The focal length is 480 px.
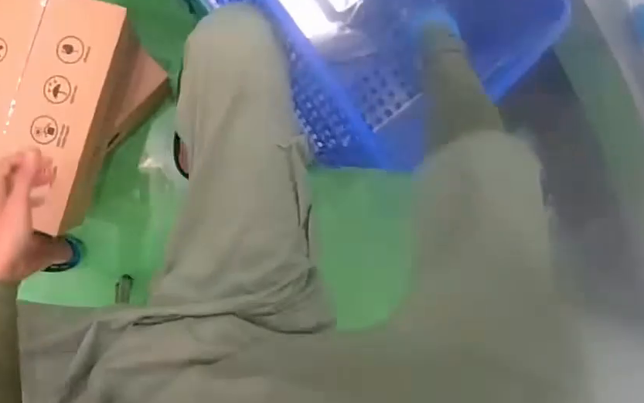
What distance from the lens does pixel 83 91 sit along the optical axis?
0.617 m

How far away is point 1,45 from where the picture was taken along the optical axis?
0.565m

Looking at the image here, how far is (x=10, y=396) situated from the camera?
0.367 metres

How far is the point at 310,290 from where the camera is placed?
23.43 inches

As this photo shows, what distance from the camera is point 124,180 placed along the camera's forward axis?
0.983 metres

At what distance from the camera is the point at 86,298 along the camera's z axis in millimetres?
882

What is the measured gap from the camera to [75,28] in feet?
1.967
